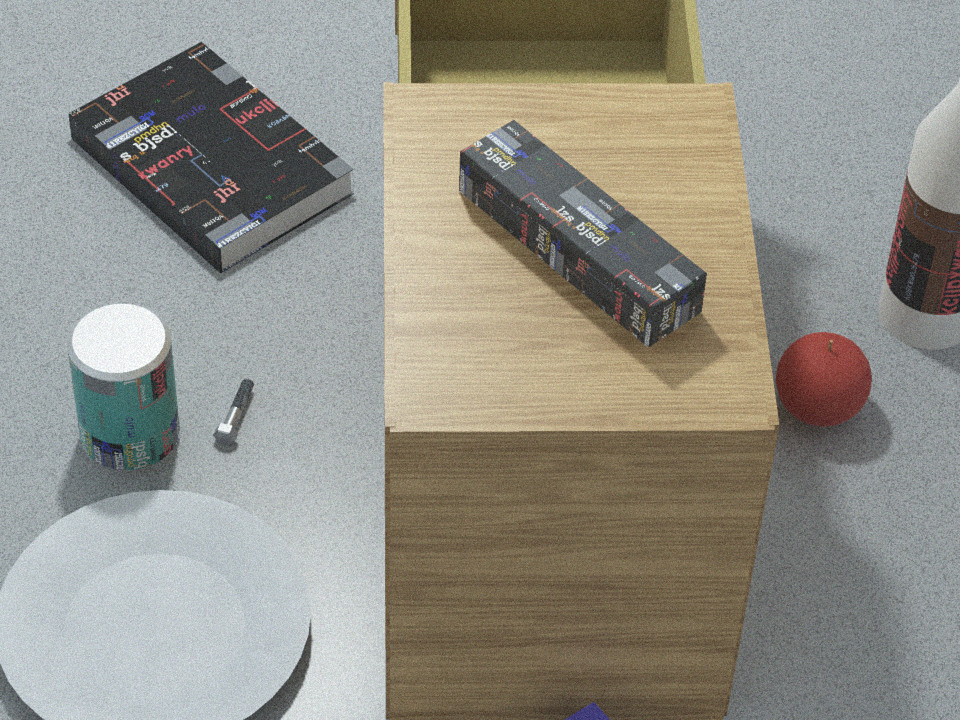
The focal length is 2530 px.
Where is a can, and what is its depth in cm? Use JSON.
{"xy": [124, 386], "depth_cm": 179.3}
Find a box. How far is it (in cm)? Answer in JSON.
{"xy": [582, 233], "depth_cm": 155.6}
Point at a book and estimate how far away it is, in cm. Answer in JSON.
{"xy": [211, 156], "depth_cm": 204.9}
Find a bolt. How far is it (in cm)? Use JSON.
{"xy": [234, 415], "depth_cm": 189.1}
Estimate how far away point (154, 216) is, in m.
2.043
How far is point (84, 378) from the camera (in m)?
1.797
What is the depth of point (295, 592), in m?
1.781
